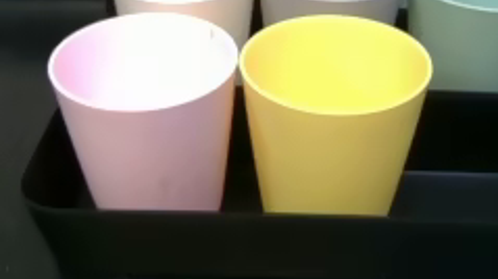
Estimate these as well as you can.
With left and right reversed by mistake, which of the pink cup at (144, 65) or the yellow cup at (334, 69) would be picked as 'the one on the left'? The yellow cup
Shifting the pink cup at (144, 65) which way, right or left in the camera view, would widen the horizontal gap between it and the yellow cup at (334, 69)? Left
